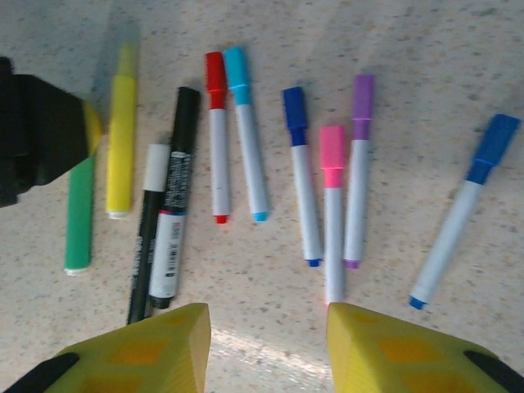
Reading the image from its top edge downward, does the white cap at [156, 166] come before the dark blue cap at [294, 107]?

no

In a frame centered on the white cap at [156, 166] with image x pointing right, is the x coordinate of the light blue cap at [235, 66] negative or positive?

positive

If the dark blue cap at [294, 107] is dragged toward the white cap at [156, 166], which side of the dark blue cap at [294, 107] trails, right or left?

right

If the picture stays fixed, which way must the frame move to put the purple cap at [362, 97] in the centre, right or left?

right

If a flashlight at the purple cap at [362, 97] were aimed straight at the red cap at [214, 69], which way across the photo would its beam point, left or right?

left

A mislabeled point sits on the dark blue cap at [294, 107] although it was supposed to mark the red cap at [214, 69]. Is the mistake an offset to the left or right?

right

